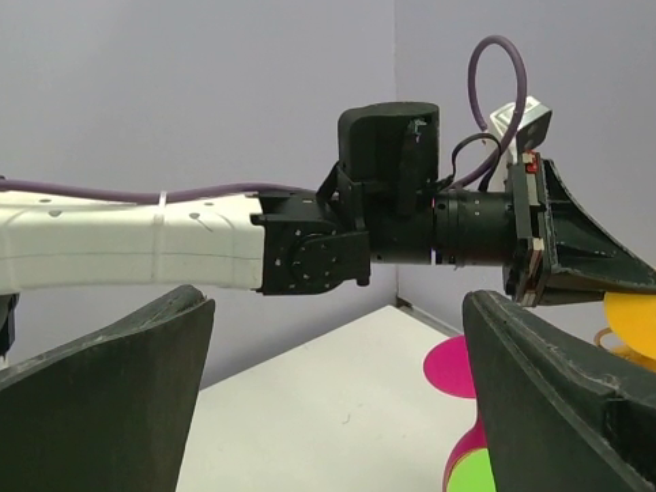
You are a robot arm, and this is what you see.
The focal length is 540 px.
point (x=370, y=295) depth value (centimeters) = 109.1
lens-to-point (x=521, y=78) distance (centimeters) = 40.2
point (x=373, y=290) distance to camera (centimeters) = 109.3
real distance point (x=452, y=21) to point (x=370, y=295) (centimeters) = 54.1
